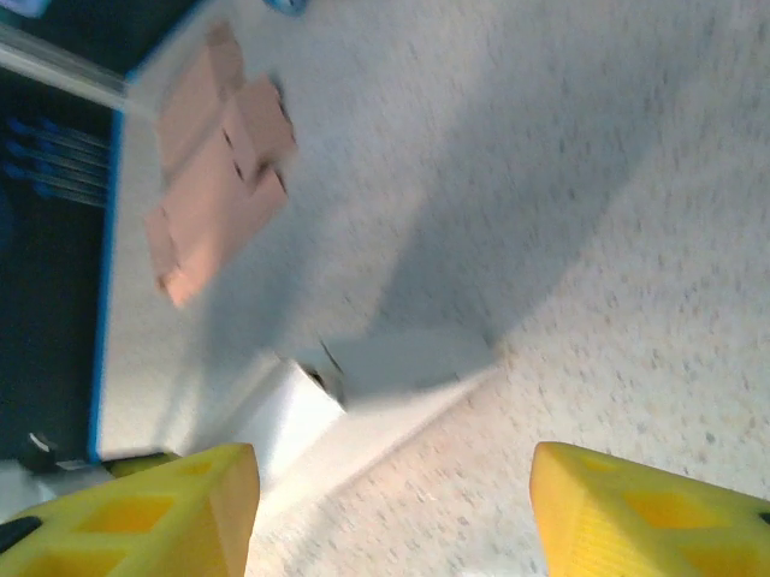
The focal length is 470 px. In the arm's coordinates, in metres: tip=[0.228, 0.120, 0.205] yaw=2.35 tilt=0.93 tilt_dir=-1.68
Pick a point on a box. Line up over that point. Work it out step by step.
Box: at (373, 373)
Going straight down, the gripper lands at: (640, 420)
Gap right in the image: about -0.072 m
Gap up in the image: about 0.023 m
Image right, in the arm's axes = (cos(yaw), sin(yaw)) = (cos(2.35), sin(2.35)) = (-0.703, 0.711)
Image up, in the arm's axes = (-sin(yaw), cos(yaw)) = (-0.711, -0.703)
Move = gap right * image right + gap up * image up = -0.072 * (-0.703, 0.711) + 0.023 * (-0.711, -0.703) = (0.034, -0.067) m
Goal = tip + move = (0.228, 0.120) + (0.034, -0.067) = (0.262, 0.053) m
Length of the move = sqrt(0.034^2 + (-0.067)^2) = 0.075 m
Already lined up (within 0.02 m)? 0.075 >= 0.02, so no
